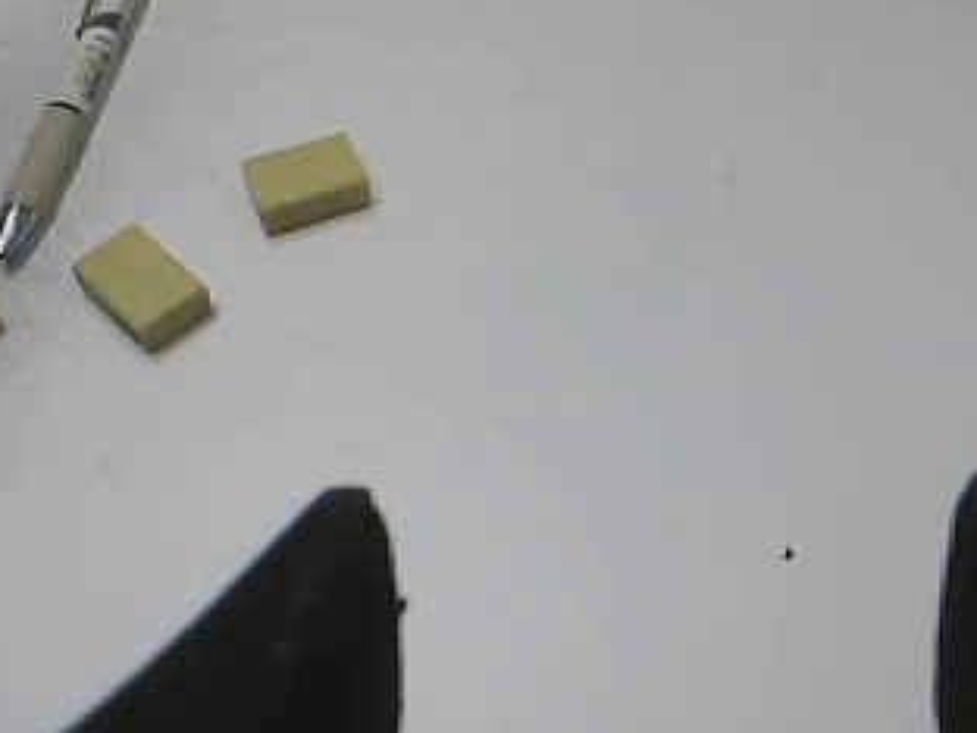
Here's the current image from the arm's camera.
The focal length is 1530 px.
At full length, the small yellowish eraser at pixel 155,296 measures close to 33 millimeters.
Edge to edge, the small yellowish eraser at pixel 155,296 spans 20 millimeters.
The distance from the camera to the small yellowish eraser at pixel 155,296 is 394 millimeters.
